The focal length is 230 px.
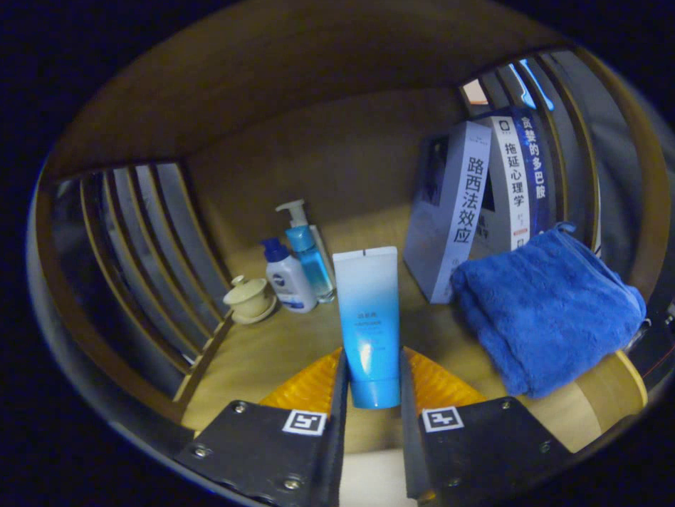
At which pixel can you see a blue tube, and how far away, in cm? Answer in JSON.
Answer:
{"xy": [368, 321], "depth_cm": 11.8}

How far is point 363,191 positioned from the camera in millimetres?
378

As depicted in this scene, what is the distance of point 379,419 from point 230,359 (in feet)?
0.779

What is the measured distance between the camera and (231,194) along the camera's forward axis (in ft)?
1.248

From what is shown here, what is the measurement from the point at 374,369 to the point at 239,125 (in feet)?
1.404

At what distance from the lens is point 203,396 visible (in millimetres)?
213

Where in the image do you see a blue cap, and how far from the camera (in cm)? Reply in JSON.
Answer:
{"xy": [274, 251], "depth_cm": 32.4}

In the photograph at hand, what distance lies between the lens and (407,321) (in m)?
0.266

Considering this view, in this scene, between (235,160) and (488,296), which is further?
(235,160)

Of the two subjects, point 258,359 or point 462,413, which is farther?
point 258,359

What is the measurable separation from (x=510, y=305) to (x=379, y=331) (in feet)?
0.400

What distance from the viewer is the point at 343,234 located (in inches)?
16.09

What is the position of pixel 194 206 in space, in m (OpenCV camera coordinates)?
(-0.275, -0.103, 0.373)

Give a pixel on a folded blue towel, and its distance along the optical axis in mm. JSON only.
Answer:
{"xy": [550, 311], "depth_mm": 123}

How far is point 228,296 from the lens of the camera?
0.360m

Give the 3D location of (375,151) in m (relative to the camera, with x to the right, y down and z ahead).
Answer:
(0.057, -0.194, 0.350)

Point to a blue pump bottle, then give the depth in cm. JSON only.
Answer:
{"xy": [307, 251], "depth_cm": 33.8}

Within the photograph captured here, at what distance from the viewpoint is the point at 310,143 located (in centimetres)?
34.7

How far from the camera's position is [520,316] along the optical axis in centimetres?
13.3

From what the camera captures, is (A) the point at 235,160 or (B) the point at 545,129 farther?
(A) the point at 235,160

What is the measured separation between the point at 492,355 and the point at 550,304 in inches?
2.81
